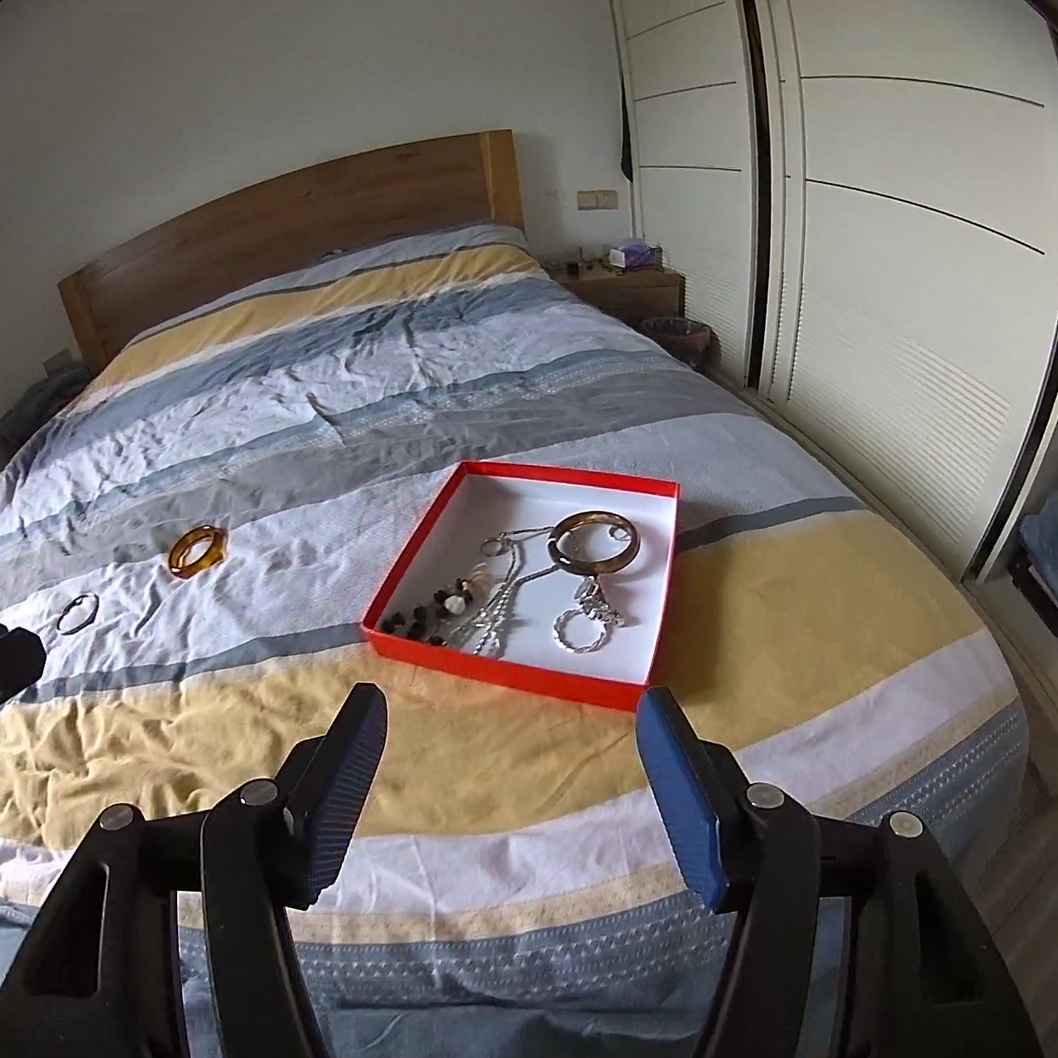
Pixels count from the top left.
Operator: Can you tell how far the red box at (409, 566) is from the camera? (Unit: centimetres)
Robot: The depth is 41.0 centimetres.
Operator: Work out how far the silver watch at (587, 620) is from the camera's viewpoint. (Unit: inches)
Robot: Looks like 14.9 inches.
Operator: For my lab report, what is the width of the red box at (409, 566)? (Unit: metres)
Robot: That'd be about 0.214 metres.
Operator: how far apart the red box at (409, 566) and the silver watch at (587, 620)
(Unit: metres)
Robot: It comes to 0.149 metres.
